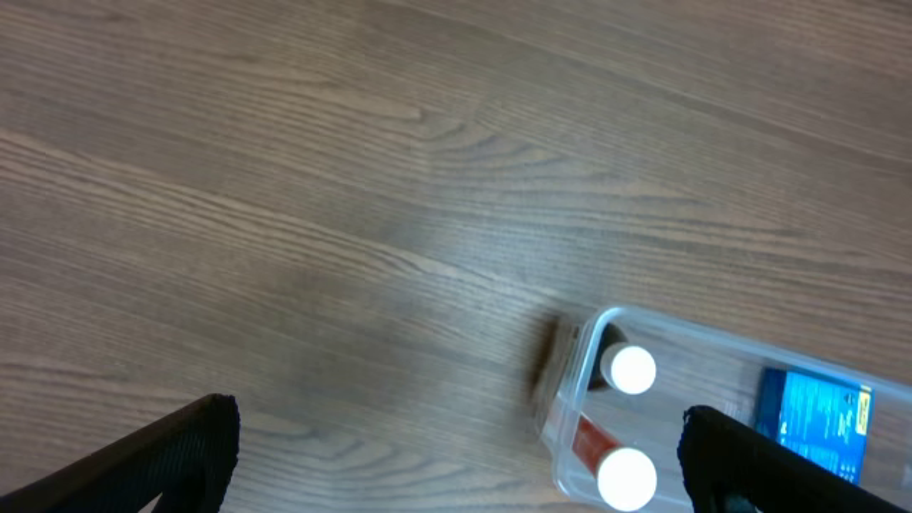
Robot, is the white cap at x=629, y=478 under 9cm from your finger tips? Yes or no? no
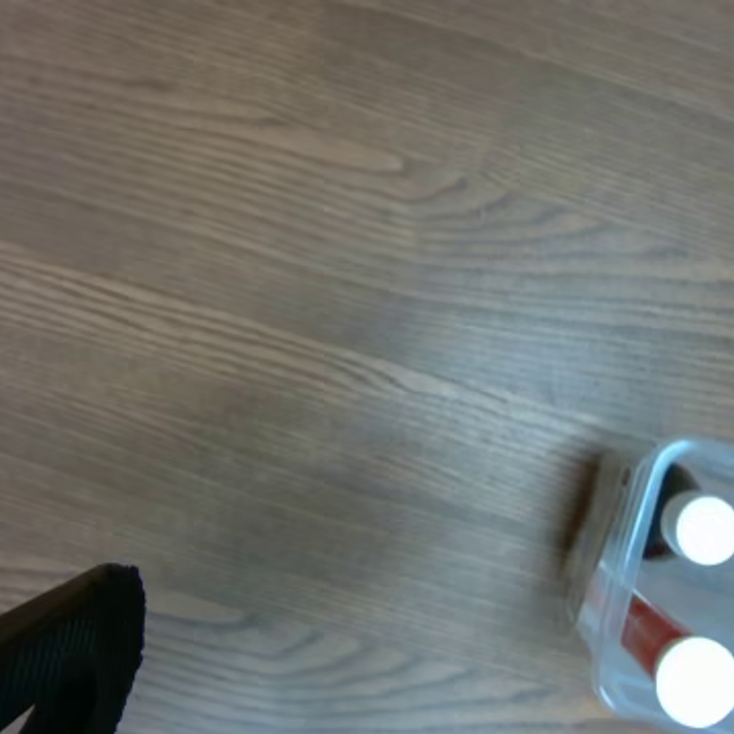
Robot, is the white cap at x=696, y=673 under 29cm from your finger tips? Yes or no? yes
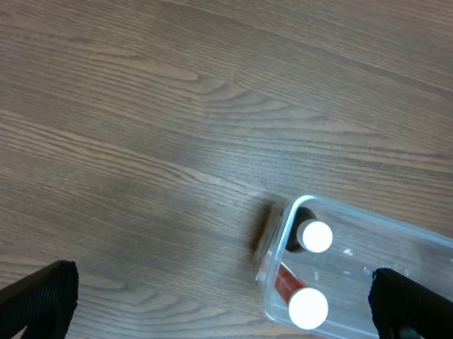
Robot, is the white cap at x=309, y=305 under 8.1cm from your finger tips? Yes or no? no
